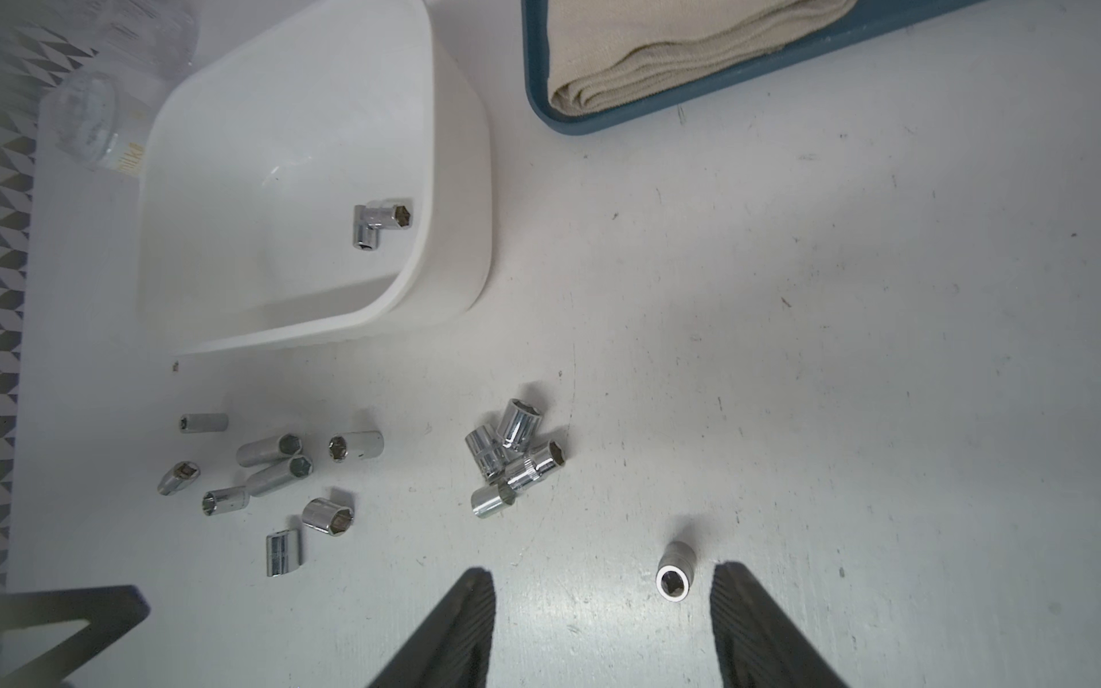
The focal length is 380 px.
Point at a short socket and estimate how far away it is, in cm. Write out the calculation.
Pixel: (327, 517)
Opposite edges: (305, 508), (350, 525)
Span in pixels = sqrt((350 - 305)^2 + (525 - 508)^2) = 48 px
Actual span ≈ 3.0 cm
Distance from the camera = focal length * actual span / span in pixels = 380 * 3.0 / 48 = 23.8 cm
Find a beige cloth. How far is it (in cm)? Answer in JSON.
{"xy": [628, 49], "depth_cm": 17.9}
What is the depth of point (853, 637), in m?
0.149
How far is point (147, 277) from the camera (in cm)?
25.3
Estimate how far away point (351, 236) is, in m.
0.264
